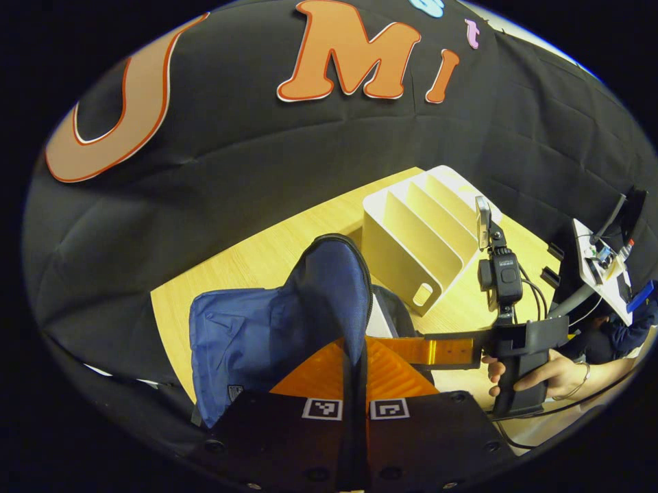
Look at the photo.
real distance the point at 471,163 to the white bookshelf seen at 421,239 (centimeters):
97.2
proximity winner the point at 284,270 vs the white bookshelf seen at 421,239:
white bookshelf seen at 421,239
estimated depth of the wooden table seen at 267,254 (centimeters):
58.3
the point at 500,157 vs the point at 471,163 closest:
point at 500,157
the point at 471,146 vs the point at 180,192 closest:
point at 180,192
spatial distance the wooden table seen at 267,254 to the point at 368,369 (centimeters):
52.5
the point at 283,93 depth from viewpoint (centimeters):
29.7
